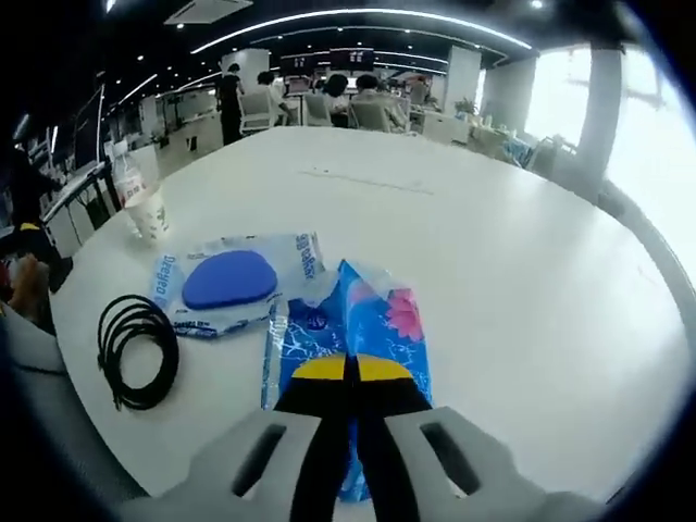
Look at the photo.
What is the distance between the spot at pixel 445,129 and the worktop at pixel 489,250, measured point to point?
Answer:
Best guess: 2923 millimetres.
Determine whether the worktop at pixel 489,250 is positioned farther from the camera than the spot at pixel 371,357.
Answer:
Yes
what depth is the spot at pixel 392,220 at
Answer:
Looks like 341 millimetres.
